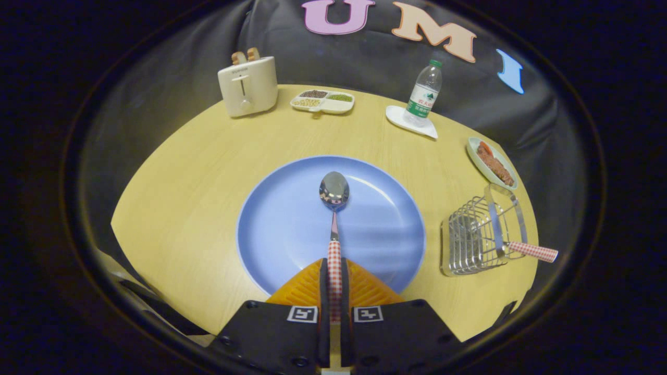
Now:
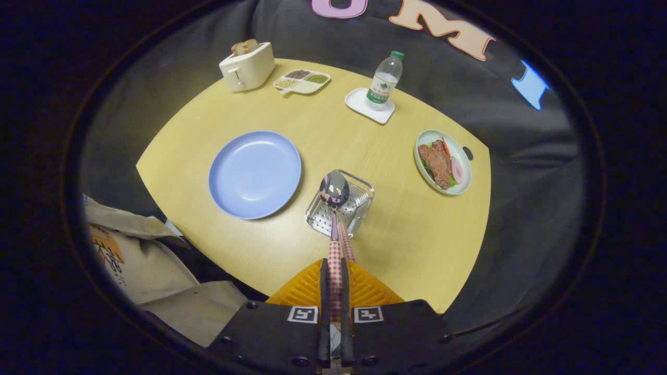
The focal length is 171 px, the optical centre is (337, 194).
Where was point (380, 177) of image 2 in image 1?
[471, 193]
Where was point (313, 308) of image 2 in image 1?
on the gripper
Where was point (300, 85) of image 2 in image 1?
[327, 103]
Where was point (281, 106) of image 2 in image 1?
[315, 128]
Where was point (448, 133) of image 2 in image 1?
[479, 138]
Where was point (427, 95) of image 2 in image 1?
[439, 107]
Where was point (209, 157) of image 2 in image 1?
[220, 208]
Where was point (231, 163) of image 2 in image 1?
[275, 214]
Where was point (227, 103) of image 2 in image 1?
[229, 131]
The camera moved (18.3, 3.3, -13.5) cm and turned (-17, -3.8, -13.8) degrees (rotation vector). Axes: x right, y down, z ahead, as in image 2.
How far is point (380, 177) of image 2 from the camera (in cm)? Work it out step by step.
Same point in image 1: (471, 193)
Lens distortion: too large to triangulate
Depth ≈ 37.5 cm
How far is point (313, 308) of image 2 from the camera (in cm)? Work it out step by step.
Same point in image 1: it moves with the camera, so can't triangulate
Depth ≈ 6.7 cm
